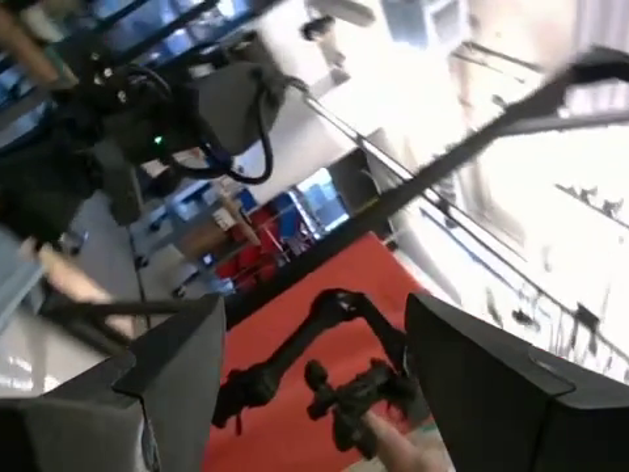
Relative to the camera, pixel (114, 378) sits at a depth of 61 millimeters.
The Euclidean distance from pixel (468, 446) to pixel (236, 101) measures 306 millimeters.
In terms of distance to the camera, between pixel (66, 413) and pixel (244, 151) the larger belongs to pixel (244, 151).
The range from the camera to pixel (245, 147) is 344 millimeters.
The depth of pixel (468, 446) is 81 millimeters.
